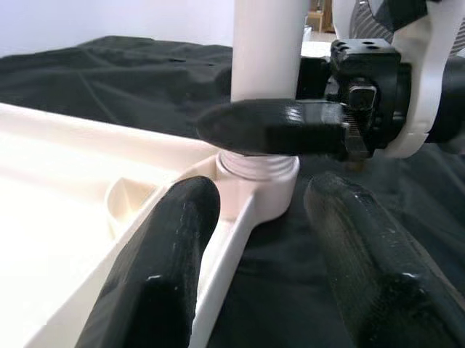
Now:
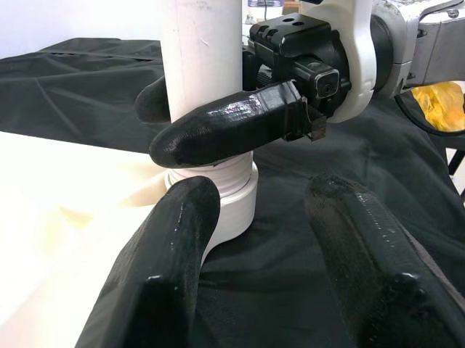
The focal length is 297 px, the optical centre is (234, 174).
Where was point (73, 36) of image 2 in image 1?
[107, 34]
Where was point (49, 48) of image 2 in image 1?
[85, 44]
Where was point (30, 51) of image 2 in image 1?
[69, 45]
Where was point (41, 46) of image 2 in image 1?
[78, 41]
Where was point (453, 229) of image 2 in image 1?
out of view
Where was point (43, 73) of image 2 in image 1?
[84, 67]
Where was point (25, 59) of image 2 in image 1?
[67, 52]
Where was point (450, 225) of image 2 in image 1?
out of view
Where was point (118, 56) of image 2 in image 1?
[153, 55]
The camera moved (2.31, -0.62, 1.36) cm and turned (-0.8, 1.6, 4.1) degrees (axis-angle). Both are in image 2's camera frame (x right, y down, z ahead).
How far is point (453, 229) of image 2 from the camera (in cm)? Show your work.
In image 1: out of view, so can't triangulate
Depth ~ 19.7 cm
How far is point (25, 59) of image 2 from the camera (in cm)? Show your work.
In image 1: (67, 52)
Lens distortion: small
Corrected for the turn = (67, 52) rotated by (0.8, -1.6, -4.1) degrees = (46, 58)
Shift in x = 46 - 25 = 21 px
Pixels from centre = 46 - 234 = -188 px
Depth = (focal length * move right - pixels from centre * move ahead) / shift = (297 * 2.31 - (-188) * 1.36) / 21 = (686.07 - (-255.68)) / 21 = 941.75 / 21 = 44.8 cm
